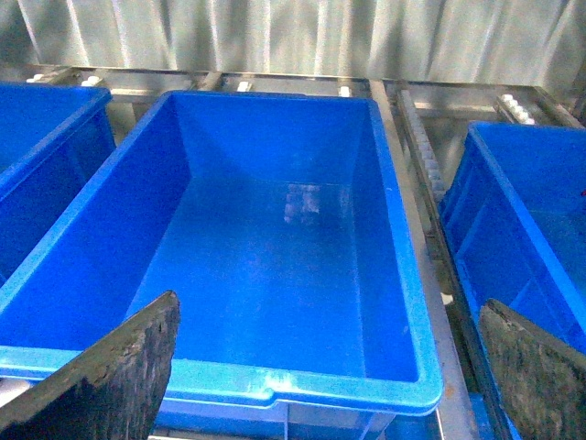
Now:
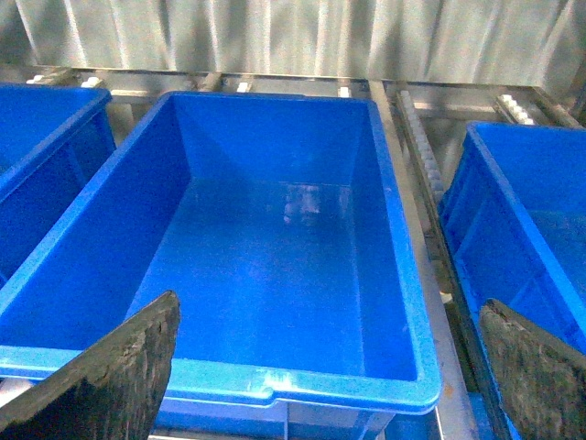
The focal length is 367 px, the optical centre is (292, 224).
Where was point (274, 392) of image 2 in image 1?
[274, 393]
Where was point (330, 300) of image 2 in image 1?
[330, 300]
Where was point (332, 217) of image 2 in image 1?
[333, 217]
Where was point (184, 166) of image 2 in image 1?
[184, 165]
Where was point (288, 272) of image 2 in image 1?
[289, 272]
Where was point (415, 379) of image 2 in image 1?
[416, 380]
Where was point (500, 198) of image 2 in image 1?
[501, 198]
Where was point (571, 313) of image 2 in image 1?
[573, 313]
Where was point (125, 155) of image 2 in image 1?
[126, 153]
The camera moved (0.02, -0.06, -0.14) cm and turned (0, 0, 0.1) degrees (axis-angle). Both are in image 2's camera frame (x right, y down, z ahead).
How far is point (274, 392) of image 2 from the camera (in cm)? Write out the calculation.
Same point in image 1: (274, 393)
Lens distortion: small
With the camera's turn undone = (274, 393) rotated by (0, 0, -0.1) degrees = (274, 393)
Disparity in y = 393 - 392 = 1 px, too small to triangulate
Estimated depth ≈ 22.9 cm
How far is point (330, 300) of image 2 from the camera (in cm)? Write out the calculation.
Same point in image 1: (330, 300)
Lens distortion: small
With the camera's turn undone = (330, 300) rotated by (0, 0, -0.1) degrees = (330, 300)
Disparity in x = 330 - 330 = 0 px, too small to triangulate
Estimated depth ≈ 50.2 cm
